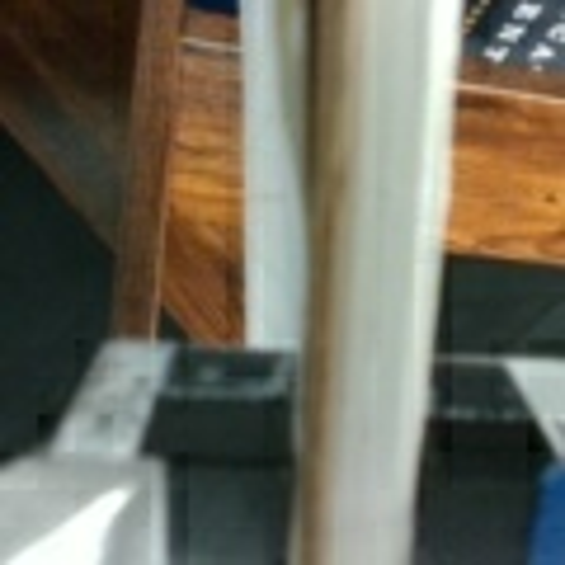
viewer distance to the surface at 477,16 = 37 centimeters
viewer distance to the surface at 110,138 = 38 centimeters
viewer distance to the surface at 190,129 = 29 centimeters
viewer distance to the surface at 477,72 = 25 centimeters
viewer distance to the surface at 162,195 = 22 centimeters
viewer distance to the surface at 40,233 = 62 centimeters
